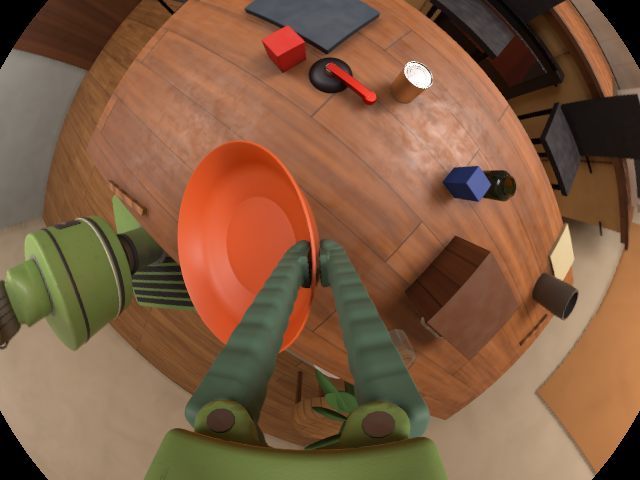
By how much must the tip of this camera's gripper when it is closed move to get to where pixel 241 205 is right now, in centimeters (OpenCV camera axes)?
(-11.7, -7.4, 8.7)

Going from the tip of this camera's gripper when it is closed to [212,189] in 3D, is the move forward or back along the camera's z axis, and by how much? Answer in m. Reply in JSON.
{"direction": "forward", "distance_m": 0.083}

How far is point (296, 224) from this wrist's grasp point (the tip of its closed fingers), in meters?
0.056

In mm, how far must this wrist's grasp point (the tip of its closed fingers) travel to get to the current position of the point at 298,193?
77

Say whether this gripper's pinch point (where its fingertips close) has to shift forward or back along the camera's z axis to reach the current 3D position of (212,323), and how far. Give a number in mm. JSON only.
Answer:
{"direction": "forward", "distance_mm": 69}

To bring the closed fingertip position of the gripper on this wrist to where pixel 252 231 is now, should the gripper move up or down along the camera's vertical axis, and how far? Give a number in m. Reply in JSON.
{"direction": "up", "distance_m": 0.033}

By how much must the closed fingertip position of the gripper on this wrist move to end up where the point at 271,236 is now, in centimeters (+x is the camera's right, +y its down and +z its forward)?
(-6.1, -2.6, 6.0)

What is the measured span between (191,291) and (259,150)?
0.859 ft

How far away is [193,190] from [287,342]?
267mm

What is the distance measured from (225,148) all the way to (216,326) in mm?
262

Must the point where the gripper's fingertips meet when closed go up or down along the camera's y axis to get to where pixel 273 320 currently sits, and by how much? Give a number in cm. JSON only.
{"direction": "down", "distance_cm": 2.2}

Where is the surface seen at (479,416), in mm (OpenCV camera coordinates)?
(1217, 1347, 950)

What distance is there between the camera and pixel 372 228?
437 mm

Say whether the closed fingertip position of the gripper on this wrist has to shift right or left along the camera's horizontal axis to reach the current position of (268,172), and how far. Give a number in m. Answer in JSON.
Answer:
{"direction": "left", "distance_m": 0.061}

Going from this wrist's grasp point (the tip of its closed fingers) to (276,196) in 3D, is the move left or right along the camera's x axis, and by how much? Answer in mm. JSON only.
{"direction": "left", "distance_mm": 52}

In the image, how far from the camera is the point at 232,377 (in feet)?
0.216

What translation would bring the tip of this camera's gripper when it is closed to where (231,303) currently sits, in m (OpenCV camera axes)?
(-0.142, 0.084, 0.099)

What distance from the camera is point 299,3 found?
0.284 metres

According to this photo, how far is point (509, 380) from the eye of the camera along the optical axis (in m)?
0.963

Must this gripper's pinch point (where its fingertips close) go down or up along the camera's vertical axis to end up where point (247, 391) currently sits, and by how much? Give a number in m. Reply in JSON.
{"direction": "down", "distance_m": 0.036}
